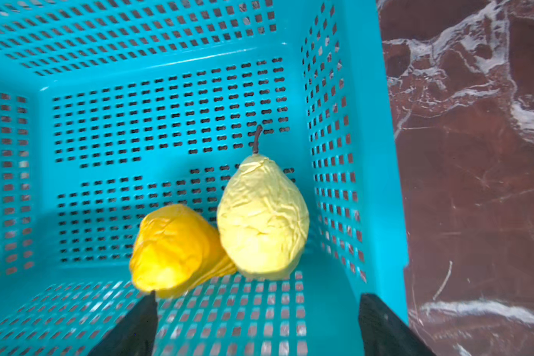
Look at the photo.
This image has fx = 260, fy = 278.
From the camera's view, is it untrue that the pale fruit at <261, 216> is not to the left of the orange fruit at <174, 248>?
no
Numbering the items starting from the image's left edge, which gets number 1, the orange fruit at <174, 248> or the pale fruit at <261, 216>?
the orange fruit
